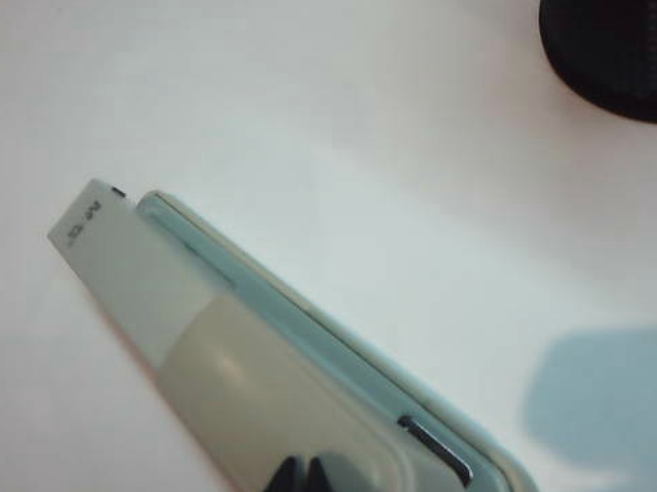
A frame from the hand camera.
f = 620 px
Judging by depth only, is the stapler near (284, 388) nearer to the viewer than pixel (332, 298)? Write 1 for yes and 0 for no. 1
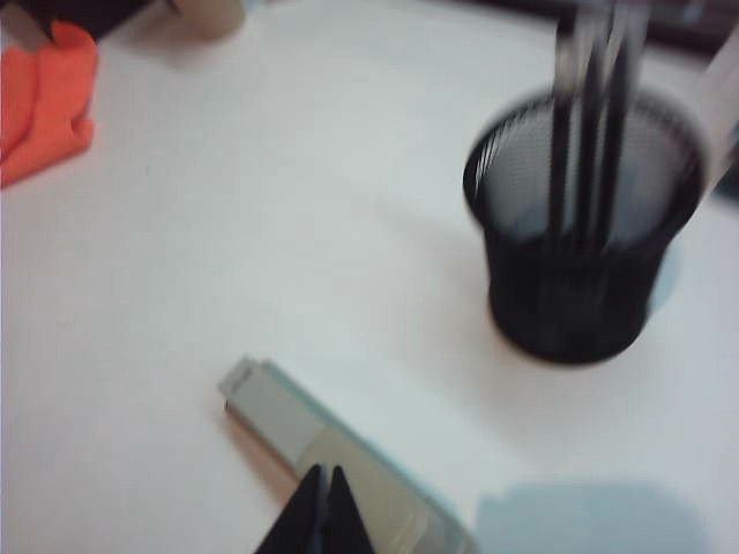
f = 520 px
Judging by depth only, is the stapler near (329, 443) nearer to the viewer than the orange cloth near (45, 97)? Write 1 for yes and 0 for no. 1
